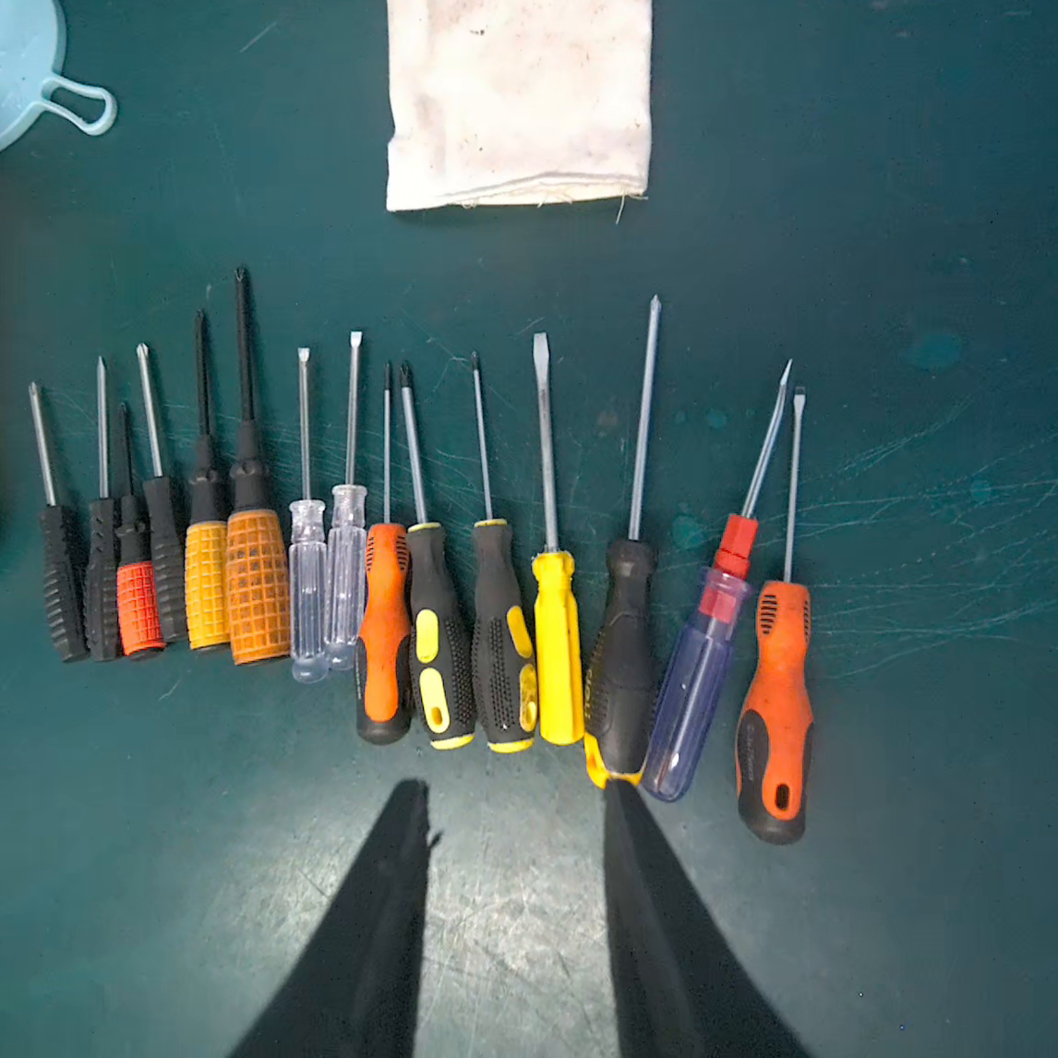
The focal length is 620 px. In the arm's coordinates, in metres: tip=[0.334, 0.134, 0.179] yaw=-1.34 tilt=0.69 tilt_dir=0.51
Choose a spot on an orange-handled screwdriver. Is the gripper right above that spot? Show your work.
Orange-handled screwdriver: at (381, 655)
Going straight down, the gripper lands at: (597, 713)
Gap right in the image ~ -0.088 m
Gap up in the image ~ 0.018 m
Image right, in the arm's axes = (cos(yaw), sin(yaw)) = (cos(-1.34), sin(-1.34)) = (0.229, -0.973)
Image up, in the arm's axes = (-sin(yaw), cos(yaw)) = (0.973, 0.229)
Move = gap right * image right + gap up * image up = -0.088 * (0.229, -0.973) + 0.018 * (0.973, 0.229) = (-0.003, 0.090) m
Goal = tip + move = (0.334, 0.134) + (-0.003, 0.090) = (0.331, 0.224) m
Distance to move = sqrt((-0.003)**2 + 0.090**2) = 0.090 m
Lined up (within 0.02 m)? 0.090 >= 0.02, so no
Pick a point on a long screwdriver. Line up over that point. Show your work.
Long screwdriver: at (695, 675)
Going straight down, the gripper lands at: (597, 713)
Gap right in the image ~ 0.036 m
Gap up in the image ~ 0.013 m
Image right, in the arm's axes = (cos(yaw), sin(yaw)) = (cos(-1.34), sin(-1.34)) = (0.229, -0.973)
Image up, in the arm's axes = (-sin(yaw), cos(yaw)) = (0.973, 0.229)
Move = gap right * image right + gap up * image up = 0.036 * (0.229, -0.973) + 0.013 * (0.973, 0.229) = (0.021, -0.032) m
Goal = tip + move = (0.334, 0.134) + (0.021, -0.032) = (0.355, 0.102) m
Distance to move = sqrt(0.021**2 + (-0.032)**2) = 0.038 m
Already lined up (within 0.02 m)? 0.038 >= 0.02, so no
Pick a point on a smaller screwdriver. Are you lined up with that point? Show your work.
Smaller screwdriver: at (54, 521)
Going straight down, the gripper lands at: (597, 713)
Gap right in the image ~ -0.276 m
Gap up in the image ~ 0.075 m
Image right, in the arm's axes = (cos(yaw), sin(yaw)) = (cos(-1.34), sin(-1.34)) = (0.229, -0.973)
Image up, in the arm's axes = (-sin(yaw), cos(yaw)) = (0.973, 0.229)
Move = gap right * image right + gap up * image up = -0.276 * (0.229, -0.973) + 0.075 * (0.973, 0.229) = (0.010, 0.286) m
Goal = tip + move = (0.334, 0.134) + (0.010, 0.286) = (0.344, 0.420) m
Distance to move = sqrt(0.010**2 + 0.286**2) = 0.286 m
Lined up (within 0.02 m)? 0.286 >= 0.02, so no
